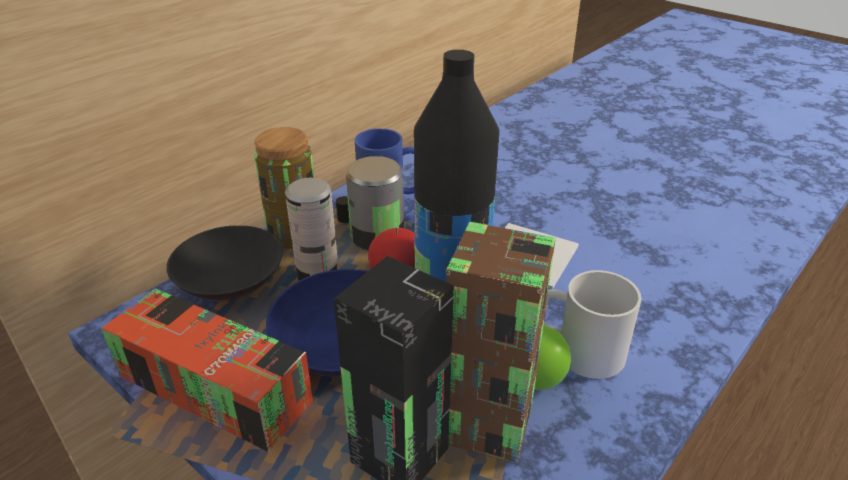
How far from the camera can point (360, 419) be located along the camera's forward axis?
583 millimetres

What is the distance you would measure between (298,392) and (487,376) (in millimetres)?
201

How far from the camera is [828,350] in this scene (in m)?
2.04

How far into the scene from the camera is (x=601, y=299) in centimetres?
74.7

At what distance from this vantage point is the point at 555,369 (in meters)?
0.67

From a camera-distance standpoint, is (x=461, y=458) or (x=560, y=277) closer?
(x=461, y=458)

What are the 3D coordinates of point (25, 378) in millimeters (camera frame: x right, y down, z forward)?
(-1157, 402, 1945)

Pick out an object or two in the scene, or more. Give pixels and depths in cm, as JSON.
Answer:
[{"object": "mug", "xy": [595, 331], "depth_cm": 68.4}, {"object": "bottle", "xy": [452, 164], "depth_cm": 66.2}]

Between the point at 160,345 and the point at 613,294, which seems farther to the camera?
the point at 613,294

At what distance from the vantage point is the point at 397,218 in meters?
0.89

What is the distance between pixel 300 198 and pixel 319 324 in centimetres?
14.9

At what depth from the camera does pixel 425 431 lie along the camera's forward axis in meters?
0.58

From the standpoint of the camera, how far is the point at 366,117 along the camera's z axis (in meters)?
1.45

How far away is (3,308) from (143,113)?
1.179 ft

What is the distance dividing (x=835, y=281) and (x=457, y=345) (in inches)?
87.44

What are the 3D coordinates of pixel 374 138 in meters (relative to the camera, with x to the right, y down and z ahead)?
(-0.071, -0.145, 0.959)

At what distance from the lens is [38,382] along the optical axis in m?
1.10

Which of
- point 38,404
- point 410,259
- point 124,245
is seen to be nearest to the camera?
point 410,259
